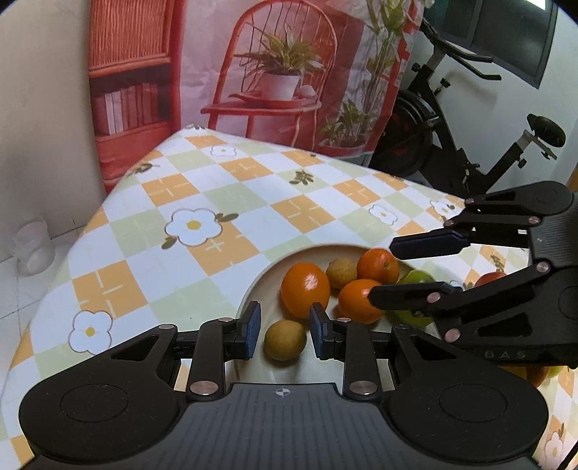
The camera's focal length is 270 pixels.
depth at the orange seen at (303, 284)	0.188 m
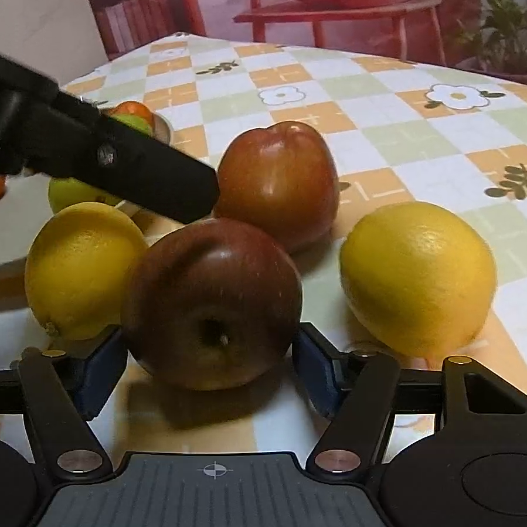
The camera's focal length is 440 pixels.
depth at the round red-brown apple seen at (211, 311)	0.119 m
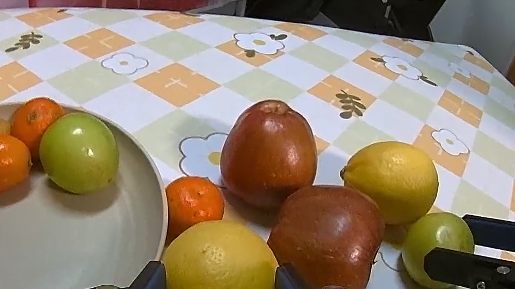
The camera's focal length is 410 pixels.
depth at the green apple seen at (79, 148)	0.219 m
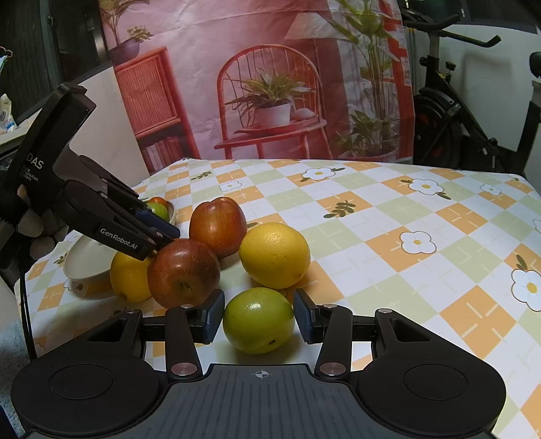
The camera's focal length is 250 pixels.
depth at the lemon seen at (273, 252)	0.191 m
